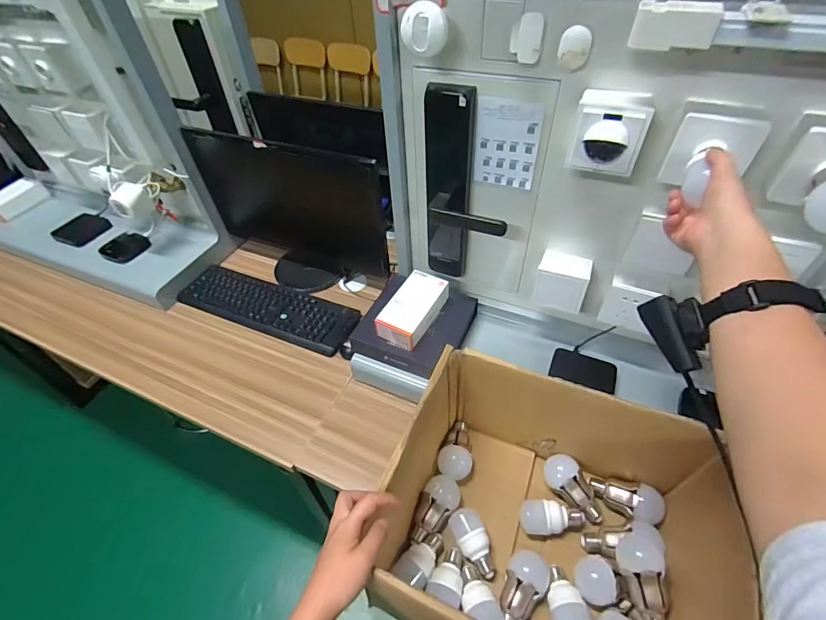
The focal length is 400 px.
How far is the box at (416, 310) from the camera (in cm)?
80.7
